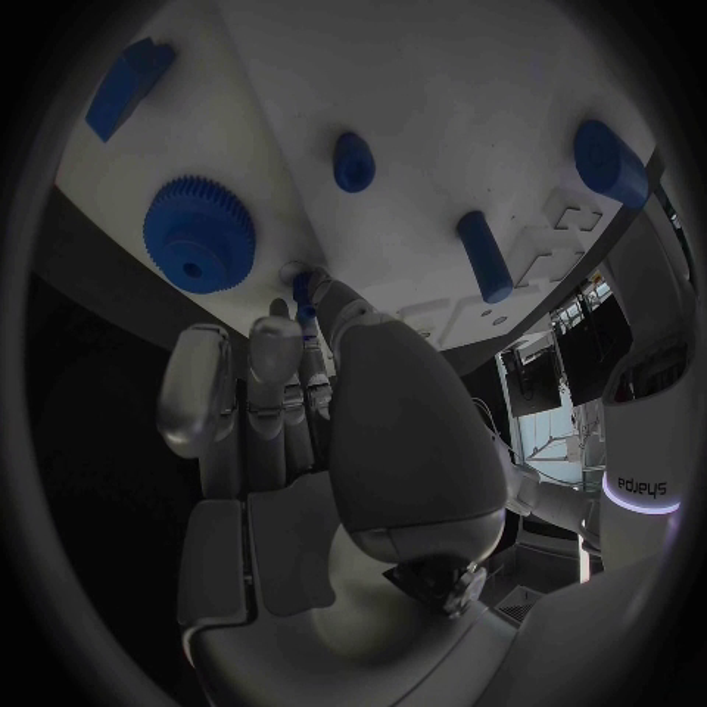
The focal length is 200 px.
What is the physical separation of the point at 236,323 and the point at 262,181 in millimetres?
122

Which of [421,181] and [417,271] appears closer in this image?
[421,181]

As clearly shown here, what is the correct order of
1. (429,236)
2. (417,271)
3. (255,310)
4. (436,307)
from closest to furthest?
(429,236) → (417,271) → (255,310) → (436,307)

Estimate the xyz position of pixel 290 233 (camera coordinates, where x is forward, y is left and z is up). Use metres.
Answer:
(0.100, 0.032, 0.053)

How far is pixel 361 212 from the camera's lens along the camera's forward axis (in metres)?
0.08

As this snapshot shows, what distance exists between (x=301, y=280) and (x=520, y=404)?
187.9 cm

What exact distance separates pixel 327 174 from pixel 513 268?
15.9 centimetres

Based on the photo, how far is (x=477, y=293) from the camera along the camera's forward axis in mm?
178

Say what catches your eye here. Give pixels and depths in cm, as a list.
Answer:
- small blue peg [302,289]: 12.2 cm
- blue gear [199,234]: 6.7 cm

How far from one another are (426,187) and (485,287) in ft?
0.15

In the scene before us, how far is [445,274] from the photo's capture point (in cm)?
14.8

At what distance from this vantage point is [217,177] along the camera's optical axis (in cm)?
6.3

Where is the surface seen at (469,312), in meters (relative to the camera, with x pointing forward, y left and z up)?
(0.197, -0.135, 0.035)

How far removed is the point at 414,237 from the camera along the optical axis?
96mm

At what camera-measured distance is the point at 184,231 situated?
6.3cm

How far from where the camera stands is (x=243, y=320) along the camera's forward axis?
0.537ft

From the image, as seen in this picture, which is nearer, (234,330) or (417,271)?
(417,271)

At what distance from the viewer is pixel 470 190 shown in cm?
7.0
